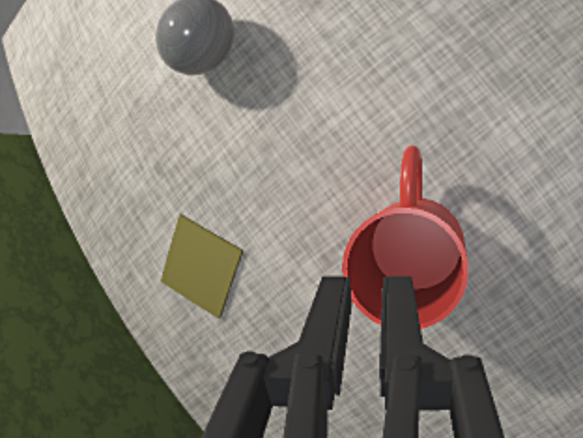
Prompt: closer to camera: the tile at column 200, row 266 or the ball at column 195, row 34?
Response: The ball

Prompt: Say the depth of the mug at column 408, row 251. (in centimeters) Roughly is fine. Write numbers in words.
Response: Thirty-one centimetres

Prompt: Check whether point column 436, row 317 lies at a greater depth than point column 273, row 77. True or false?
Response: False

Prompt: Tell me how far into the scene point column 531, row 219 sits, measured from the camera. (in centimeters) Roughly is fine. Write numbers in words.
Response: Twenty-eight centimetres

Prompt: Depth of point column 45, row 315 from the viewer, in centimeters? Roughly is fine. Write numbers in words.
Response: Fifty-six centimetres

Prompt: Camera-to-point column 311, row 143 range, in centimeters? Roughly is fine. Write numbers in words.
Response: Thirty-four centimetres

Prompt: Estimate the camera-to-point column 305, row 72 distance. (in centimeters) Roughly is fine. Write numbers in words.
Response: Thirty-three centimetres

